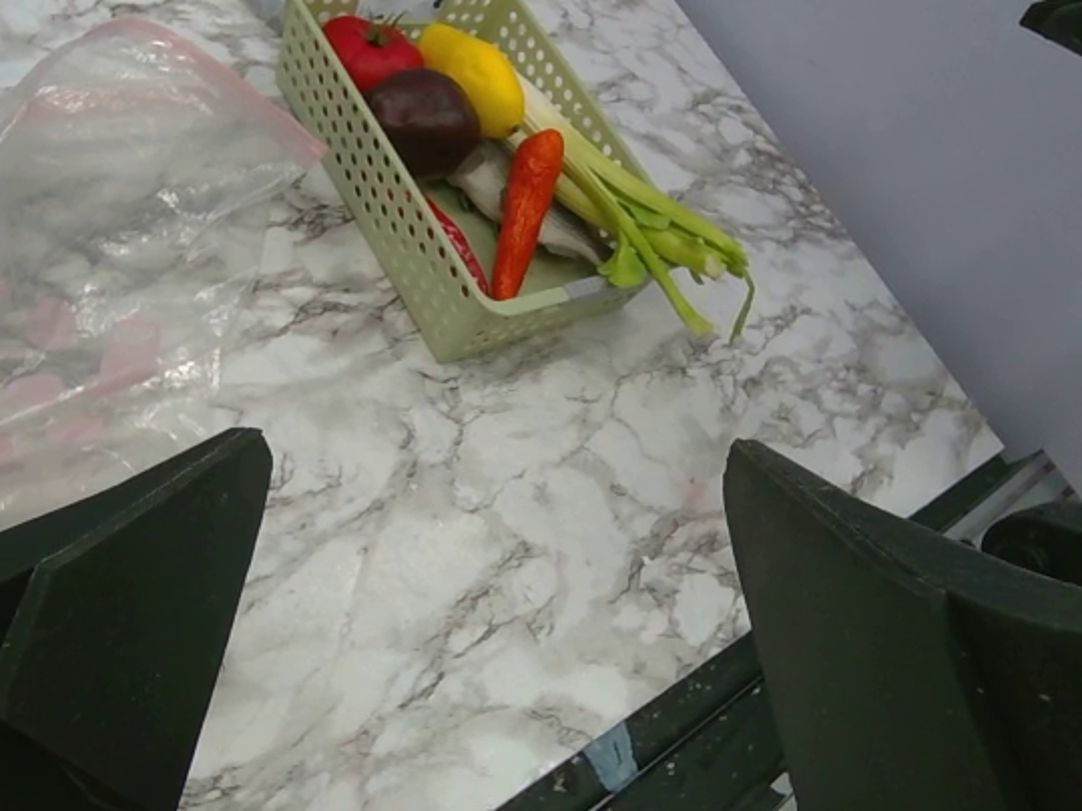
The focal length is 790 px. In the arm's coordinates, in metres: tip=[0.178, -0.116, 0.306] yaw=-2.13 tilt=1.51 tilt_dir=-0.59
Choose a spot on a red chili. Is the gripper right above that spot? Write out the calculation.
Red chili: pixel (541, 157)
Spot straight below the gripper: (227, 731)
Error right in the picture ≈ 0.127 m
Error up in the picture ≈ 0.376 m
Picture right, in the arm's axes = (cos(yaw), sin(yaw)) = (cos(-2.13), sin(-2.13)) = (-0.531, -0.848)
Picture up, in the arm's axes = (-sin(yaw), cos(yaw)) = (0.848, -0.531)
Move = error right * picture right + error up * picture up = 0.127 * (-0.531, -0.848) + 0.376 * (0.848, -0.531) = (0.251, -0.307) m
Goal = tip + move = (0.178, -0.116) + (0.251, -0.307) = (0.429, -0.423) m
Length of the move = sqrt(0.251^2 + (-0.307)^2) = 0.397 m
Lined up (within 0.02 m)? 0.397 >= 0.02, so no
